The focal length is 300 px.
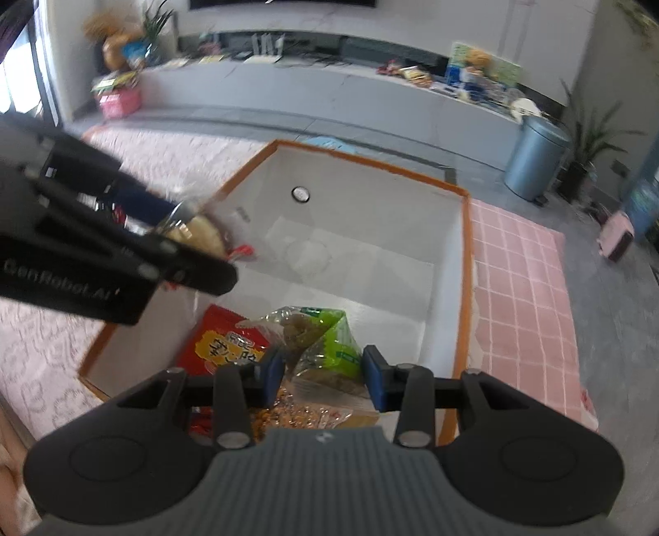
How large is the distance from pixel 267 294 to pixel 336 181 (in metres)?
0.144

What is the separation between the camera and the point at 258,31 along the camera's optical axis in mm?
1456

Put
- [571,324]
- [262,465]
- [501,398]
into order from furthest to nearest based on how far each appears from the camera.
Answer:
[571,324] → [501,398] → [262,465]

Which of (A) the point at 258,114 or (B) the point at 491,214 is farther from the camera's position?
(A) the point at 258,114

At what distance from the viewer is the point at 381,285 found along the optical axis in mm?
347

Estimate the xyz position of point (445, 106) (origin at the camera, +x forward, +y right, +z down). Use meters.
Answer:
(1.308, 0.611, -0.869)

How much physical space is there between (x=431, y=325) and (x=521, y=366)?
0.131 metres

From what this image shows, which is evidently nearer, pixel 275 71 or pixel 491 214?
pixel 491 214

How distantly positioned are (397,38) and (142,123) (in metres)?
1.671

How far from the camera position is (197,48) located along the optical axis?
5.341 feet

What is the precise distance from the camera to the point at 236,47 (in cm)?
157.4

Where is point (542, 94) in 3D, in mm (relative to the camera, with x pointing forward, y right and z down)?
(1215, 1263, -1065)

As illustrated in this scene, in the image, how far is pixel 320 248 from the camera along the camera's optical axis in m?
0.374

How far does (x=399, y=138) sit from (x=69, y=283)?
171.4cm

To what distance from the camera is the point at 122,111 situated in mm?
1656

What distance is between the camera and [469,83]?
1256 millimetres

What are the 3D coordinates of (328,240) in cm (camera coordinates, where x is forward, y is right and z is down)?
(38.3, 0.4, -4.6)

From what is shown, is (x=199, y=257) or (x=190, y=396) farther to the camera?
(x=199, y=257)

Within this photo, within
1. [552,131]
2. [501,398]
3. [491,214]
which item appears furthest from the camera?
[552,131]

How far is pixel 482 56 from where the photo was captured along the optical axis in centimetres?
117.8

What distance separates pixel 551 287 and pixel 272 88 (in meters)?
1.711

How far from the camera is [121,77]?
1495 millimetres

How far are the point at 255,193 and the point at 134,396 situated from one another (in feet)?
0.923
